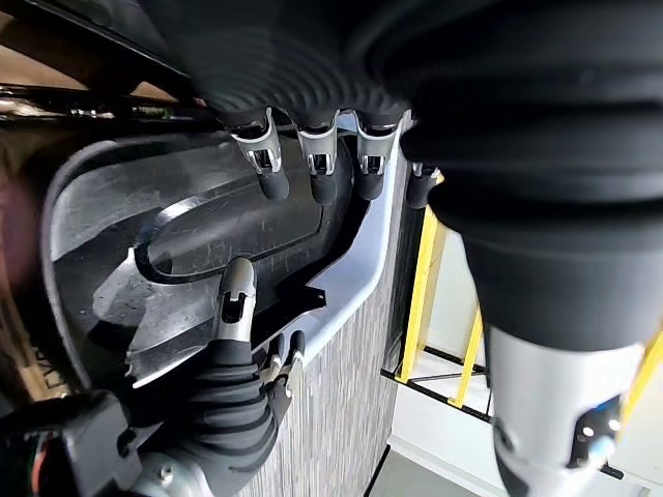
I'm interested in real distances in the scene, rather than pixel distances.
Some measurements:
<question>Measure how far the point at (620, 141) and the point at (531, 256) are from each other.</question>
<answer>The distance separating the point at (620, 141) and the point at (531, 256) is roughly 1.8 cm.</answer>
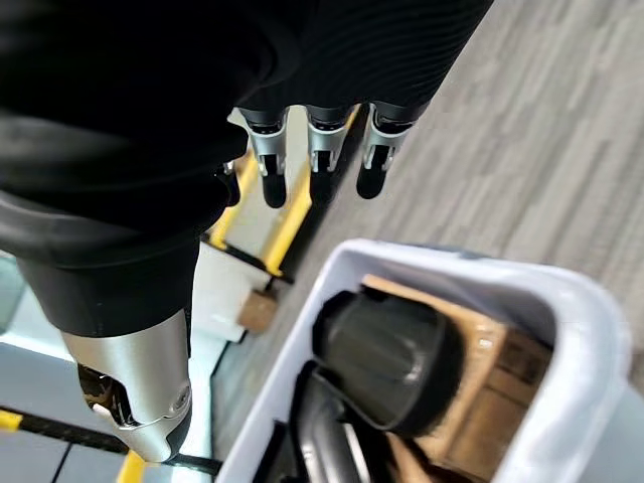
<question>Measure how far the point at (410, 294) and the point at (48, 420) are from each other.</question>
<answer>The distance separating the point at (410, 294) and the point at (48, 420) is roughly 94.2 cm.</answer>
